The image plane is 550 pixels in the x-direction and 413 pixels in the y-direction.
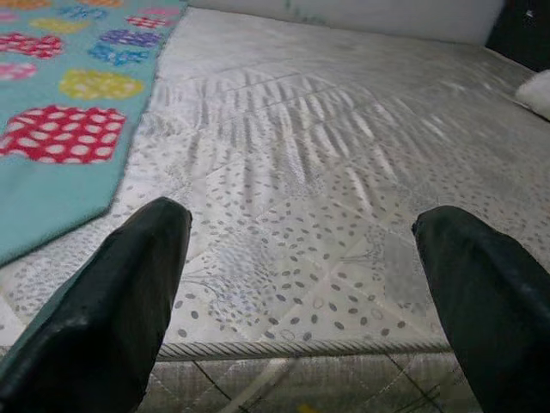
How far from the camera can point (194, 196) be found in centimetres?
39.9

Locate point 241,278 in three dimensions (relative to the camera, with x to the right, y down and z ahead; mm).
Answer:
(-31, 68, 314)

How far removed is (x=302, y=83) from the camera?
2.490 ft

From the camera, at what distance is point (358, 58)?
1.042m

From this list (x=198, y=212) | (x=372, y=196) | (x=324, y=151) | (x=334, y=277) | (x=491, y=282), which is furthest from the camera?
(x=324, y=151)

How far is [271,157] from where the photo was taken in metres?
0.491

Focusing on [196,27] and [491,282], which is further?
[196,27]

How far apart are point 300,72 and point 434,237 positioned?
2.617ft

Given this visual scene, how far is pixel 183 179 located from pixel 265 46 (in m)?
0.692

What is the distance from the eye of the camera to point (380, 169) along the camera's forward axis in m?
0.504

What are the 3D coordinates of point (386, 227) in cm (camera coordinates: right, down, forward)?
(12.5, 2.8, 39.9)

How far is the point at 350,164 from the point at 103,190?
32.1cm

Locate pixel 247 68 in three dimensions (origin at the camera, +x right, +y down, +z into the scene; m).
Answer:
(-0.065, -0.304, 0.792)

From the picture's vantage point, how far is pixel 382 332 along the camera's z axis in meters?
0.290

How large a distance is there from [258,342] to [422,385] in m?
0.139

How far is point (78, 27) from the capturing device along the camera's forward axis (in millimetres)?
838

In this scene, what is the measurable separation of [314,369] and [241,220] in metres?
0.168

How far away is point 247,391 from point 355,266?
152mm

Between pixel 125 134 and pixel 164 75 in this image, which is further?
pixel 164 75

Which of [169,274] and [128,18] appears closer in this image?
[169,274]

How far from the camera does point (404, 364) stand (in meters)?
0.279

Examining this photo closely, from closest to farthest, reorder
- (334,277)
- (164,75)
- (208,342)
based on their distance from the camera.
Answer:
(208,342) → (334,277) → (164,75)

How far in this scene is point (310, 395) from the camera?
0.886ft
